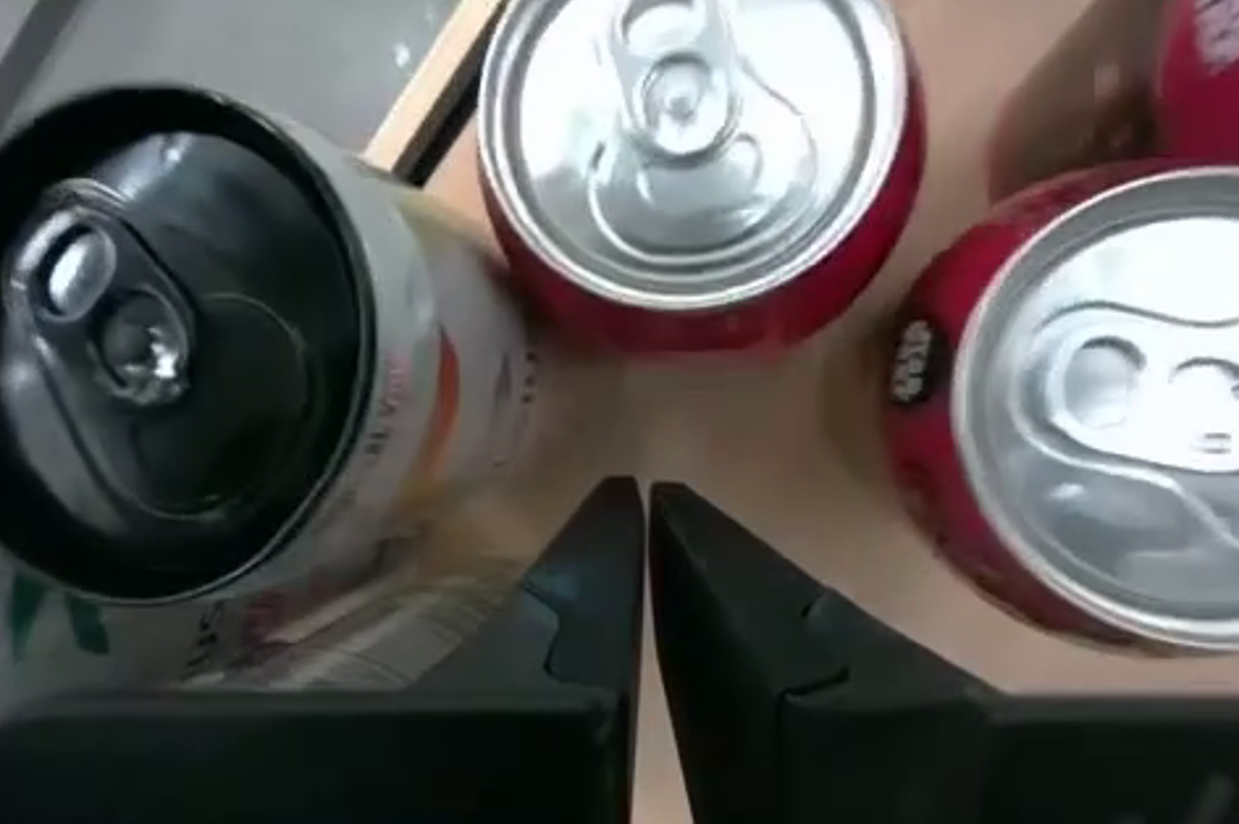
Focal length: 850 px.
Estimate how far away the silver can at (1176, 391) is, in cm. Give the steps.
Real size ≈ 5.2 cm
Endpoints: (1176, 174), (1176, 644)
Size in the image = 644 - 174 = 470 px
Depth = focal length · real size / size in the image = 850 · 5.2 / 470 = 9.4 cm
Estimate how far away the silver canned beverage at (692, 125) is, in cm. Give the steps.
Real size ≈ 5.6 cm
Endpoints: (481, 125), (922, 125)
Size in the image = 922 - 481 = 441 px
Depth = focal length · real size / size in the image = 850 · 5.6 / 441 = 10.8 cm
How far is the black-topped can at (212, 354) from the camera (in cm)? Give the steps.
Real size ≈ 5.7 cm
Endpoints: (79, 101), (322, 560)
Size in the image = √((322 - 79)² + (560 - 101)²) = 519 px
Depth = focal length · real size / size in the image = 850 · 5.7 / 519 = 9.3 cm
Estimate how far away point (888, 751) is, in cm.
4.4
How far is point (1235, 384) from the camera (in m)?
0.092
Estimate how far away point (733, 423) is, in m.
0.225
